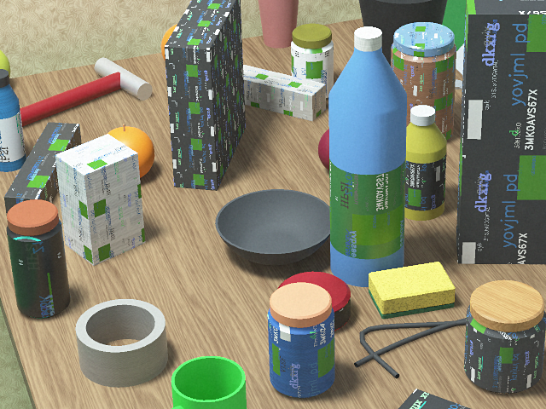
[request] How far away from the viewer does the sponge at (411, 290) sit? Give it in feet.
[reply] ~5.9 ft
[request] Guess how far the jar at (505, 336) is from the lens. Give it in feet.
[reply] ~5.4 ft
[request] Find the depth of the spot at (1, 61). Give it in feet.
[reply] ~7.4 ft
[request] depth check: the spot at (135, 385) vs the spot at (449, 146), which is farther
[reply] The spot at (449, 146)
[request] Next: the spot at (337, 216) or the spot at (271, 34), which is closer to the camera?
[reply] The spot at (337, 216)
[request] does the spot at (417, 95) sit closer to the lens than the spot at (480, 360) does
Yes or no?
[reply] No
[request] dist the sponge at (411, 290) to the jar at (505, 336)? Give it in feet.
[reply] ~0.6 ft
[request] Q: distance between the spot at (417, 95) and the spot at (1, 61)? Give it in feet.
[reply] ~2.0 ft
